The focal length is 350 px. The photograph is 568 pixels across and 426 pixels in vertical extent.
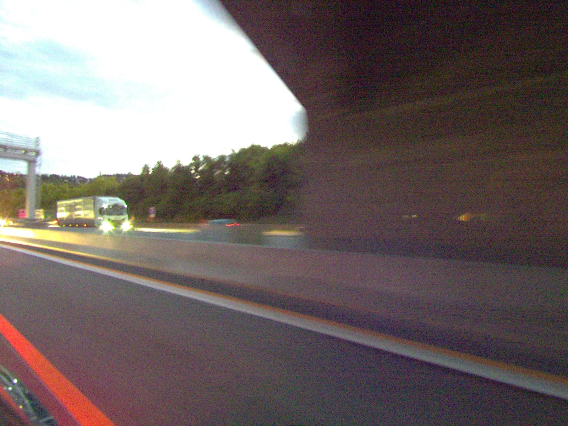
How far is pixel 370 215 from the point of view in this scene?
858 cm

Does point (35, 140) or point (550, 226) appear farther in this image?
point (35, 140)

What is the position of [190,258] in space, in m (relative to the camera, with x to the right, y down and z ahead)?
(-2.29, 1.10, 8.85)

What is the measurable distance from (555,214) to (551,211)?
8cm

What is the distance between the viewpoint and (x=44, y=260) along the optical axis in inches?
496

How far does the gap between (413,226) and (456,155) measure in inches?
66.9

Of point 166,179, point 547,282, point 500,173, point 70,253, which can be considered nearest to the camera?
point 547,282

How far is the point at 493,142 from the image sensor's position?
6.66 meters

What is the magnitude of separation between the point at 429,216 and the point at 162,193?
73244mm

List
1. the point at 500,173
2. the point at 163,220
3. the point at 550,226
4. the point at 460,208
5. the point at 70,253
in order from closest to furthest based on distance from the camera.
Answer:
the point at 550,226 < the point at 500,173 < the point at 460,208 < the point at 70,253 < the point at 163,220

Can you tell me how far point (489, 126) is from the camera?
666cm

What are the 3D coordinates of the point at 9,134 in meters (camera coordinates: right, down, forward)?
(-19.80, -5.52, 26.42)

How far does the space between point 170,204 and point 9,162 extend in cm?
4205

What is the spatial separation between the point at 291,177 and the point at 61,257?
3569cm

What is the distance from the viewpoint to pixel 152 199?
239 ft

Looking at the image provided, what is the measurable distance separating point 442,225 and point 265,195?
1709 inches

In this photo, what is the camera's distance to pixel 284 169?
52.9m

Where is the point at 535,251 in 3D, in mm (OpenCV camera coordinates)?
(4450, 655, 6093)

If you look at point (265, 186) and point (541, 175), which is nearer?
point (541, 175)

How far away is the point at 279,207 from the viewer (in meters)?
49.6

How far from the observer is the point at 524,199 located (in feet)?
20.8

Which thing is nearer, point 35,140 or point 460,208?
point 460,208

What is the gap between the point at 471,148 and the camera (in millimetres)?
6978
